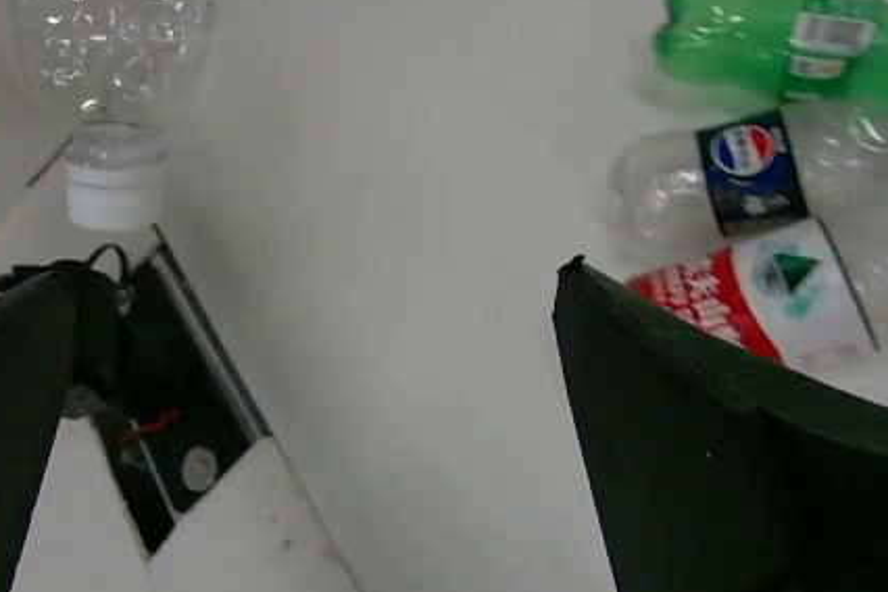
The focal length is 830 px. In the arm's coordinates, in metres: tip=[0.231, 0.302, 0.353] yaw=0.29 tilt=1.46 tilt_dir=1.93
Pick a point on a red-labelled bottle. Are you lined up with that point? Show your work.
Red-labelled bottle: at (830, 290)
Spot straight below the gripper: (715, 532)
Error right in the image ~ 0.079 m
Error up in the image ~ 0.078 m
Image right, in the arm's axes = (cos(yaw), sin(yaw)) = (cos(0.29), sin(0.29)) = (0.958, 0.286)
Image up, in the arm's axes = (-sin(yaw), cos(yaw)) = (-0.286, 0.958)
Move = error right * image right + error up * image up = 0.079 * (0.958, 0.286) + 0.078 * (-0.286, 0.958) = (0.053, 0.097) m
New position = tip + move = (0.231, 0.302) + (0.053, 0.097) = (0.284, 0.399) m
Distance to move = sqrt(0.053**2 + 0.097**2) = 0.111 m
Lined up (within 0.02 m)? 0.111 >= 0.02, so no
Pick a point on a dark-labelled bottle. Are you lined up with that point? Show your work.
Dark-labelled bottle: at (768, 165)
Spot straight below the gripper: (715, 532)
Error right in the image ~ 0.071 m
Error up in the image ~ 0.143 m
Image right, in the arm's axes = (cos(yaw), sin(yaw)) = (cos(0.29), sin(0.29)) = (0.958, 0.286)
Image up, in the arm's axes = (-sin(yaw), cos(yaw)) = (-0.286, 0.958)
Move = error right * image right + error up * image up = 0.071 * (0.958, 0.286) + 0.143 * (-0.286, 0.958) = (0.027, 0.157) m
New position = tip + move = (0.231, 0.302) + (0.027, 0.157) = (0.258, 0.459) m
Distance to move = sqrt(0.027**2 + 0.157**2) = 0.159 m
Lined up (within 0.02 m)? 0.159 >= 0.02, so no
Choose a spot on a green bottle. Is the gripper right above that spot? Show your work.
Green bottle: at (809, 44)
Spot straight below the gripper: (715, 532)
Error right in the image ~ 0.104 m
Error up in the image ~ 0.198 m
Image right, in the arm's axes = (cos(yaw), sin(yaw)) = (cos(0.29), sin(0.29)) = (0.958, 0.286)
Image up, in the arm's axes = (-sin(yaw), cos(yaw)) = (-0.286, 0.958)
Move = error right * image right + error up * image up = 0.104 * (0.958, 0.286) + 0.198 * (-0.286, 0.958) = (0.043, 0.219) m
New position = tip + move = (0.231, 0.302) + (0.043, 0.219) = (0.274, 0.521) m
Distance to move = sqrt(0.043**2 + 0.219**2) = 0.223 m
Lined up (within 0.02 m)? 0.223 >= 0.02, so no
